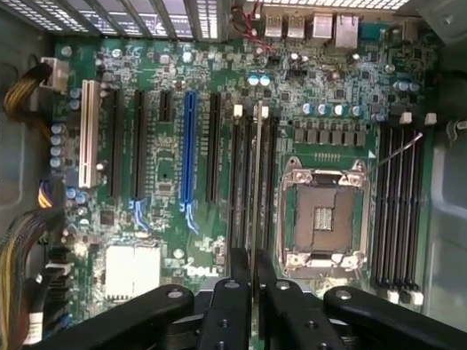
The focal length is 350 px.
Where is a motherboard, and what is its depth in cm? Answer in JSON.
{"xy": [194, 150], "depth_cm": 29.2}
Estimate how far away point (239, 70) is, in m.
0.291
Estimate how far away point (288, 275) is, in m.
0.292
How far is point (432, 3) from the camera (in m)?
0.224
